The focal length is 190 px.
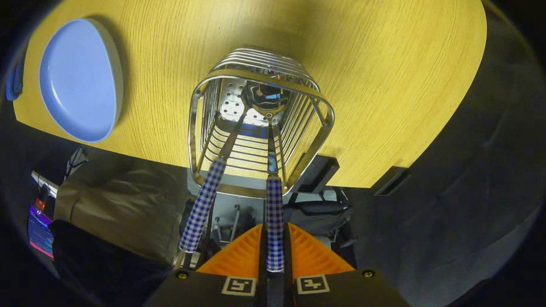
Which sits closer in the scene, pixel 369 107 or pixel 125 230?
pixel 369 107

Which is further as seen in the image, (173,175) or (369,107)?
(173,175)

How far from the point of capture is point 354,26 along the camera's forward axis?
0.131 meters

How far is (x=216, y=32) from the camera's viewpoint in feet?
0.455

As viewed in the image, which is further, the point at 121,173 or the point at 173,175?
the point at 173,175

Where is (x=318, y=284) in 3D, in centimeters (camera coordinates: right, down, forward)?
(1.9, 6.4, 6.1)

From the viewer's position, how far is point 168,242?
1.144 feet

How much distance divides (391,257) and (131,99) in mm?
1160

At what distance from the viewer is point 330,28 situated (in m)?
0.137

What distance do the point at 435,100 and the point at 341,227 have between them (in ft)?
3.565

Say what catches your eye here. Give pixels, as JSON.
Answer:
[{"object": "wire cutlery holder", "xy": [260, 109]}, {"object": "lit screen", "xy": [40, 228]}, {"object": "blue plate", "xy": [79, 79]}]

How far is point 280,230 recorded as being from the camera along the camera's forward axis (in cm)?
12.4

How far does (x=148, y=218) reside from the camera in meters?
0.323

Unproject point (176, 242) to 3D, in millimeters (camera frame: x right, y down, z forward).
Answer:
(-243, 257, 387)

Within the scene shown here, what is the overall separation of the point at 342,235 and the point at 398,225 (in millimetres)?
408

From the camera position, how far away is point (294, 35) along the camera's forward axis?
5.69 inches

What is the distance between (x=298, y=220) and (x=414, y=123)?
899 mm

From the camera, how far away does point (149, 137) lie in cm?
22.7
